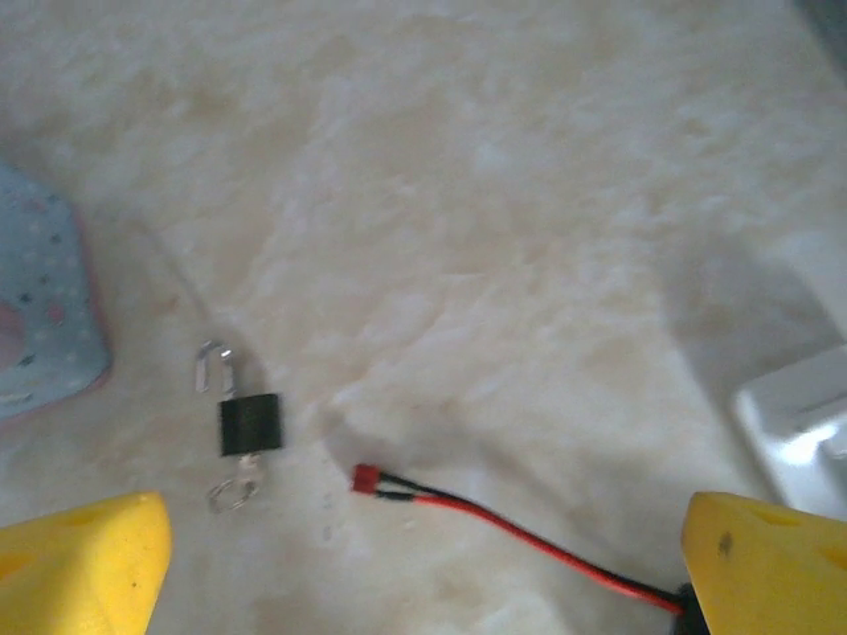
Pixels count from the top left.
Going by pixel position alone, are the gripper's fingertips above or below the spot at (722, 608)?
above
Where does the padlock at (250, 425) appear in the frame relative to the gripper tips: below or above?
above
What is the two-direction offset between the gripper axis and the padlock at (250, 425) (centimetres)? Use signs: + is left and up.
[8.5, -8.4]
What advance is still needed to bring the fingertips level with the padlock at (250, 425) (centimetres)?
14.1
